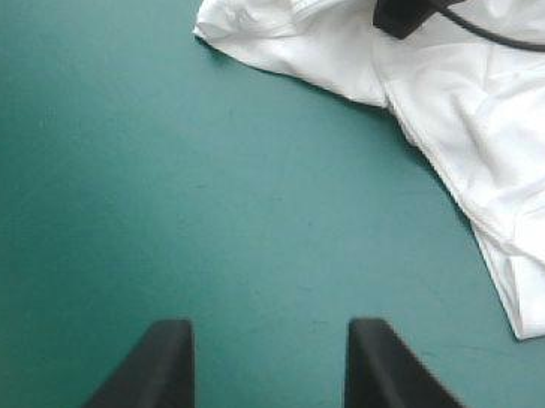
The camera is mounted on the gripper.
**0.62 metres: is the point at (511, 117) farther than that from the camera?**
Nope.

